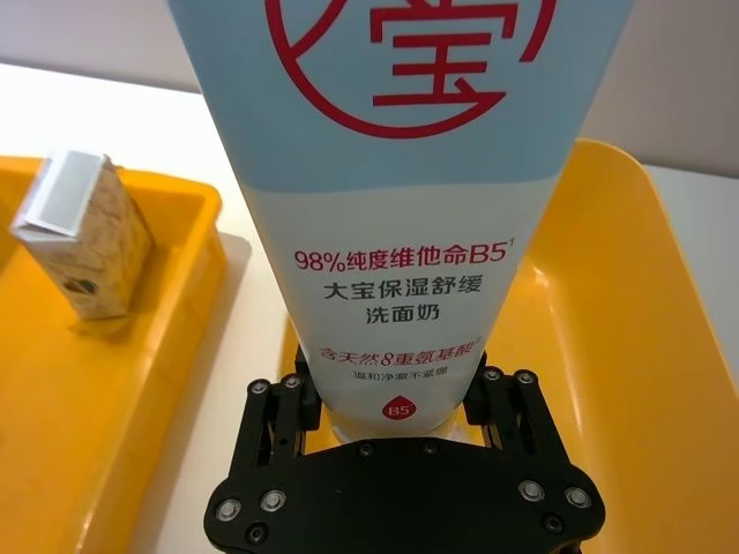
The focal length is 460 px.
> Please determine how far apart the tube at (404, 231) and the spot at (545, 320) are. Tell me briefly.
It comes to 29.0 cm.
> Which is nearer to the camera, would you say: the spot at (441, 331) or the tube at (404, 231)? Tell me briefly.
The tube at (404, 231) is closest.
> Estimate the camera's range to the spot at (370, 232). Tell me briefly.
Close to 8.1 cm.
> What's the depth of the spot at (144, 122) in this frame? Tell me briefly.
Depth: 42.3 cm.
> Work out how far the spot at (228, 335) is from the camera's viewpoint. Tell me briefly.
32.7 cm or so.
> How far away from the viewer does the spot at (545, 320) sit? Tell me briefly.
Depth: 34.0 cm.
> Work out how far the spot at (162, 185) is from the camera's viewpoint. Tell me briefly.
The depth is 30.2 cm.
